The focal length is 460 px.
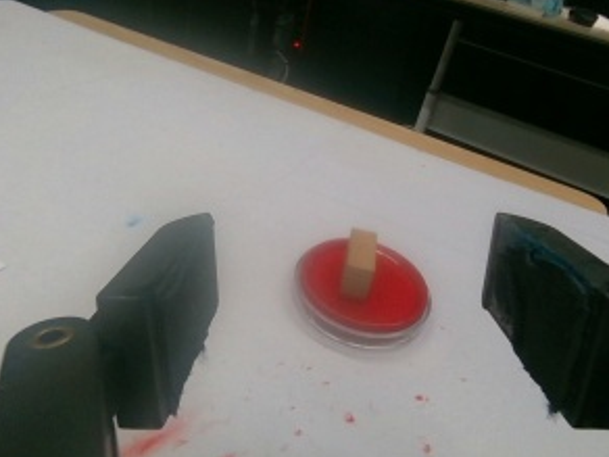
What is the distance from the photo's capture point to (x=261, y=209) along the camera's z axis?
32.9cm

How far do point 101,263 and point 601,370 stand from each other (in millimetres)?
248

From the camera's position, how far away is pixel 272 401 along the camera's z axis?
0.676 feet

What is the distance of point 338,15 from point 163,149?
1.585 m

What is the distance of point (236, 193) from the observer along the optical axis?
33.9 cm

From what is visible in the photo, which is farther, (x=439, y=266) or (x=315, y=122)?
(x=315, y=122)

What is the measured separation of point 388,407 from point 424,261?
125 millimetres

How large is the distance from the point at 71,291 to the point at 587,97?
163.5 cm

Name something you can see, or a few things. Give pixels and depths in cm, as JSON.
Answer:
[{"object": "counter", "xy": [32, 138], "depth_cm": 35.0}, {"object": "red ink dish", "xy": [403, 303], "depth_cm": 25.2}, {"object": "wooden stamp", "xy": [357, 263], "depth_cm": 23.6}]

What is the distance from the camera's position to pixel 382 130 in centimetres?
53.3

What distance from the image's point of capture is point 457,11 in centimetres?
104.5

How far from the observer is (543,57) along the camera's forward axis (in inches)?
56.18

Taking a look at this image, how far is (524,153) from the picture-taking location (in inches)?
62.39

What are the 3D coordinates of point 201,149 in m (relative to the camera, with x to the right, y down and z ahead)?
(-0.086, -0.067, 0.384)

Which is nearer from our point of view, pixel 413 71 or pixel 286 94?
pixel 286 94

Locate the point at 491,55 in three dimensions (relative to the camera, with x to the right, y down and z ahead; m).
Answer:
(0.625, -0.580, 1.498)

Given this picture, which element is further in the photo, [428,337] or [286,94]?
[286,94]

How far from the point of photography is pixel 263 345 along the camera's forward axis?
0.759ft
